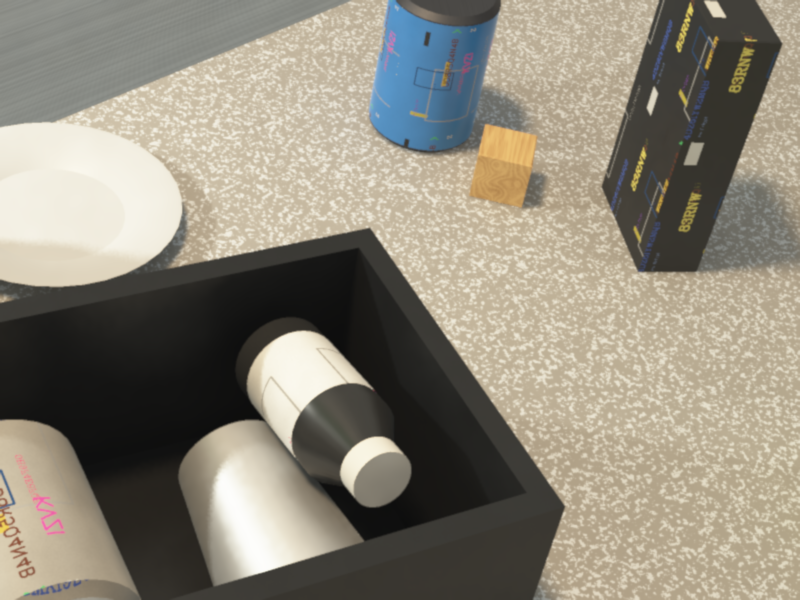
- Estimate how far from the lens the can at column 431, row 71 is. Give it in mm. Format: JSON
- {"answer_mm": 1033}
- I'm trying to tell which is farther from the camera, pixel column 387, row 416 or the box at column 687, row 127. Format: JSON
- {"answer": "box at column 687, row 127"}
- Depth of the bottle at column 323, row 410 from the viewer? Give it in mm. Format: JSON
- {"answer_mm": 731}
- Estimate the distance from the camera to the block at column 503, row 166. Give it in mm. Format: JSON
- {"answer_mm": 1032}
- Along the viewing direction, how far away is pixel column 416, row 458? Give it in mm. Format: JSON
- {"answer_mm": 799}
